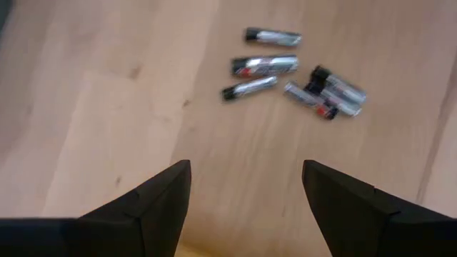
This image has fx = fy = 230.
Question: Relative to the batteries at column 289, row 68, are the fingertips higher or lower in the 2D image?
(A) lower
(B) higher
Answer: (A) lower

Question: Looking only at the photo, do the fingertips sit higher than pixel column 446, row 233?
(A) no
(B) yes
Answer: (B) yes

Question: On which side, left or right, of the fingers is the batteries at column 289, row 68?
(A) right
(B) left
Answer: (A) right

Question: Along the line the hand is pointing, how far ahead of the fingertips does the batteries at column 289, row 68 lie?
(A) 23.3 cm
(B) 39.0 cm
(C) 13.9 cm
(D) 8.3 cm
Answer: (D) 8.3 cm

